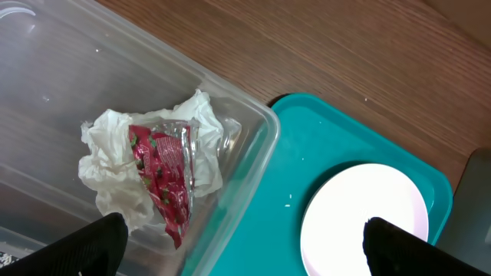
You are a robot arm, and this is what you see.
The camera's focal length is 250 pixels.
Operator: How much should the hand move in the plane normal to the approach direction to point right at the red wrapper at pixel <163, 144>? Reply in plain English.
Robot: To center the red wrapper at pixel <163, 144> on the tool axis, the gripper moves 7.9 centimeters to the left and 3.7 centimeters down.
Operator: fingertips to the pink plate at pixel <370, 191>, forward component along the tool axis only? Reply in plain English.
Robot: The forward offset of the pink plate at pixel <370, 191> from the gripper's fingertips along the tool axis is 20.1 centimeters.
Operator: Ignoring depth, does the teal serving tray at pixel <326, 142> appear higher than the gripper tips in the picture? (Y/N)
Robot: Y.
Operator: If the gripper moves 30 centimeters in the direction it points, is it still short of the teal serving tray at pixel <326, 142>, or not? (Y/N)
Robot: N
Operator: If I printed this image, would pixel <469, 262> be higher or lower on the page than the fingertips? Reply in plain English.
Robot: In the image, pixel <469, 262> appears lower than the fingertips.
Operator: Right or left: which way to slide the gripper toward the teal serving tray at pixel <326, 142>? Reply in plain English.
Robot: The lateral correction needed for the teal serving tray at pixel <326, 142> is to the right.
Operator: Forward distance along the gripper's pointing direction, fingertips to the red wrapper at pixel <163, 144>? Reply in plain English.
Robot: The gripper's remaining advance to be level with the red wrapper at pixel <163, 144> is 13.9 centimeters.
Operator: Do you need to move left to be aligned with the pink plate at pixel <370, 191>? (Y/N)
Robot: N
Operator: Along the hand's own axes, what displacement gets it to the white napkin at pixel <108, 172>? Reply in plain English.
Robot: Using the gripper's own axes, the move from the fingertips to the white napkin at pixel <108, 172> is 13.7 centimeters to the left, 6.6 centimeters down and 13.6 centimeters forward.
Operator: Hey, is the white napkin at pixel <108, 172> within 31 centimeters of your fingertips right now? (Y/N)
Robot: Y
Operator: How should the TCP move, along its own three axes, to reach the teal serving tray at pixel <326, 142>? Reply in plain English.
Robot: In the gripper's own frame, the offset from the fingertips to the teal serving tray at pixel <326, 142> is 10.6 centimeters to the right, 7.7 centimeters down and 22.3 centimeters forward.
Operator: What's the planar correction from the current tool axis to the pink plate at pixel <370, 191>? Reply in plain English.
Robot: Aligning the claw with the pink plate at pixel <370, 191> in the tool frame takes 17.0 centimeters to the right and 14.0 centimeters down.
